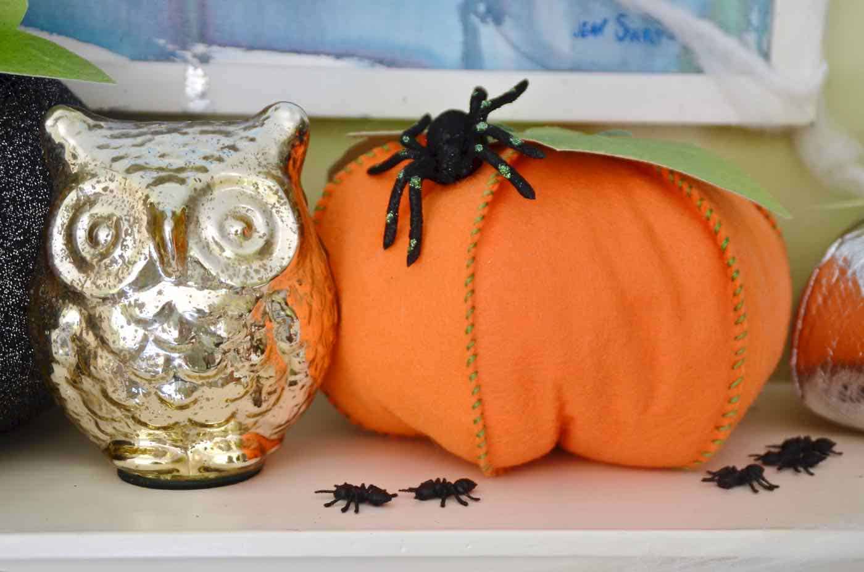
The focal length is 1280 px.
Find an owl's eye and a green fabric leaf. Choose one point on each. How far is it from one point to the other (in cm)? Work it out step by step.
Owl's eye: at (99, 240), depth ≈ 47.0 cm
Green fabric leaf: at (663, 158), depth ≈ 49.0 cm
Offset across the image ≈ 21.4 cm
Depth offset = 49.0 − 47.0 = 2.0 cm
Straight-line distance = √(offset across the image² + depth offset²) = √(21.4² + 2.0²) = 21.5 cm
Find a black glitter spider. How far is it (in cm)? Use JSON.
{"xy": [450, 157], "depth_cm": 50.0}
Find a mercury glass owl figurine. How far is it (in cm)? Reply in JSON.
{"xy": [181, 292], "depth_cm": 46.7}
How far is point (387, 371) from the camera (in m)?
0.497
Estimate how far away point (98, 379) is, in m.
0.474
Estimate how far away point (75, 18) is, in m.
0.608
